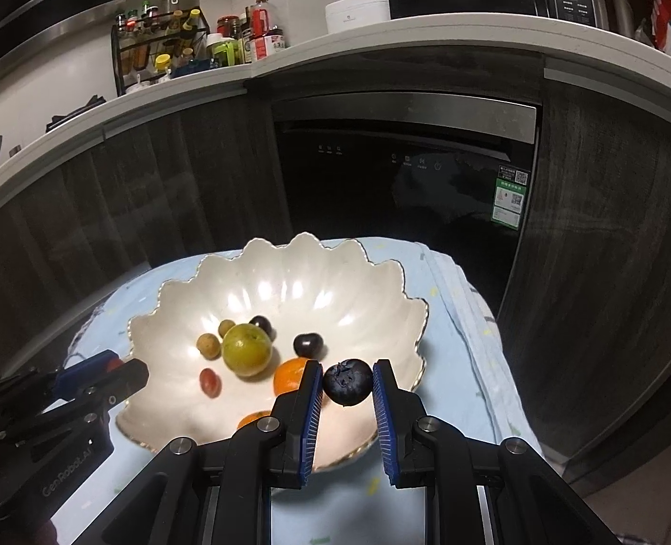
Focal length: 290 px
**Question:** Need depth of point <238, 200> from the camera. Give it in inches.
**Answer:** Measured from the camera, point <238, 200> is 28.6 in away.

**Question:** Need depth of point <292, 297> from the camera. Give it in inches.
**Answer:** Measured from the camera, point <292, 297> is 13.2 in away.

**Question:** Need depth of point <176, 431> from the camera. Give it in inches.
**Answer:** Measured from the camera, point <176, 431> is 7.8 in away.

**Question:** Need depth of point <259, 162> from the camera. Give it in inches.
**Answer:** Measured from the camera, point <259, 162> is 28.3 in away.

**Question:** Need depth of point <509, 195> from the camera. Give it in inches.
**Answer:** Measured from the camera, point <509, 195> is 13.3 in away.

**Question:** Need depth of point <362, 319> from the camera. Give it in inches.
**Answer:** Measured from the camera, point <362, 319> is 11.1 in away.

